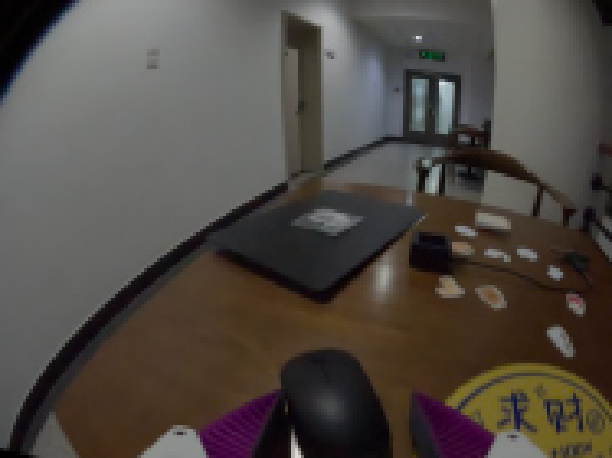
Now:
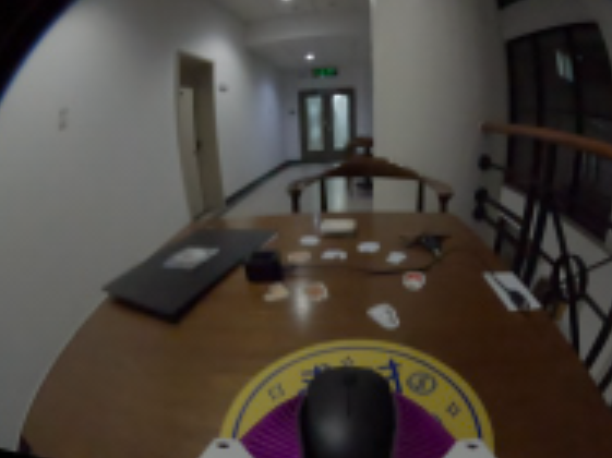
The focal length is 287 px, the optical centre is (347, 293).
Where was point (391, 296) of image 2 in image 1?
[561, 318]
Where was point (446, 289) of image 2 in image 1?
[602, 321]
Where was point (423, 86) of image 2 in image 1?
[547, 92]
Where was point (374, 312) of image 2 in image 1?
[552, 334]
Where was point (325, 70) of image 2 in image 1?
[433, 53]
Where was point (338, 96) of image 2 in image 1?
[444, 82]
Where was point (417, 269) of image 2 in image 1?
[575, 292]
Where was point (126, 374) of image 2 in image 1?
[250, 363]
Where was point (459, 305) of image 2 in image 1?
out of view
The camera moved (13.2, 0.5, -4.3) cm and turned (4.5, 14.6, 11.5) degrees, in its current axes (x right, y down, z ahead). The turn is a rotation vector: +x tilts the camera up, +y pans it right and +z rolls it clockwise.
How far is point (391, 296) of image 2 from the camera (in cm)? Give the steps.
Same point in image 1: (561, 318)
Lens distortion: too large to triangulate
Depth: about 37.5 cm
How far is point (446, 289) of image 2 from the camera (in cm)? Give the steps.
Same point in image 1: (602, 321)
Lens distortion: too large to triangulate
Depth: about 38.8 cm
